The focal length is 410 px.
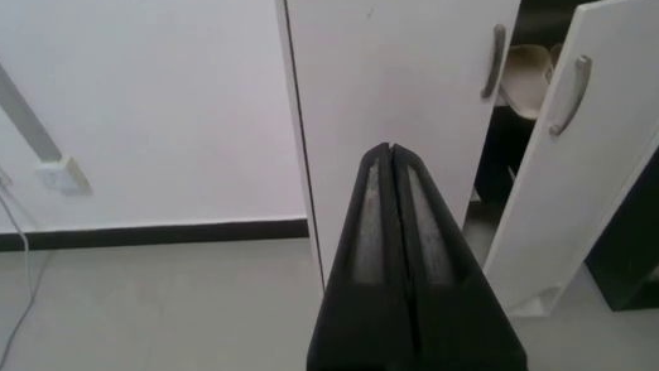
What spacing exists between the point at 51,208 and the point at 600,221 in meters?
1.128

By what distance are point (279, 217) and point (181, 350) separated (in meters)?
0.351

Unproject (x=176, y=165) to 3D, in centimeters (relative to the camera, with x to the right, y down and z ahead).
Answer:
(-32.4, -4.2, 90.0)

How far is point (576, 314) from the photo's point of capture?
0.887m

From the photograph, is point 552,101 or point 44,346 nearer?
point 552,101

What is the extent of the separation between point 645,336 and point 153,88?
1122mm

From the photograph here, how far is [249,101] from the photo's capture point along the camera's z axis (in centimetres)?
78.5

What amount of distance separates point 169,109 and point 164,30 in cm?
15.7

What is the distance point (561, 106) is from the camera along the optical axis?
409 millimetres

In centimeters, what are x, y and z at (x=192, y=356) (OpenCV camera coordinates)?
(-28.1, 35.4, 88.2)

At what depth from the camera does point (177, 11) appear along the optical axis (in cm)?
66.7

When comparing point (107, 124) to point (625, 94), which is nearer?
point (625, 94)

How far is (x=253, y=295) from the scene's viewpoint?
0.967 metres

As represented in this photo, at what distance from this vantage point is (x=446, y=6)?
0.396 metres

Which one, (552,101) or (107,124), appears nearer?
(552,101)

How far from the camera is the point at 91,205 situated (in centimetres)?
98.4

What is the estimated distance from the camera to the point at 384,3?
390mm

